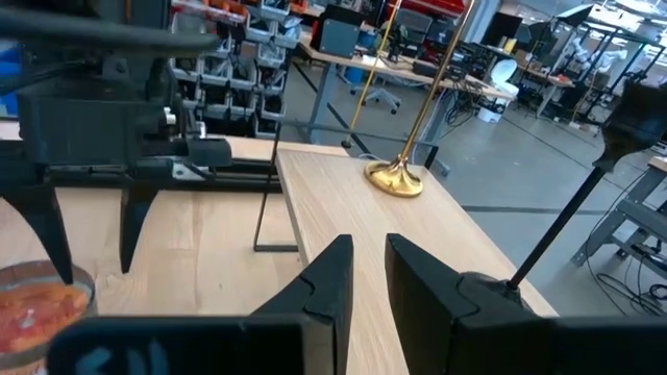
Operator: What lateral correction lines the TCP up with the gold holder at (388, 175)? Answer in a sentence.
Robot: I'd say 5 centimeters right.
Operator: From the fingertips, how far forward (along the gripper axis) is the gold holder at (388, 175)? Tell me briefly.
Robot: Something like 25 centimeters.
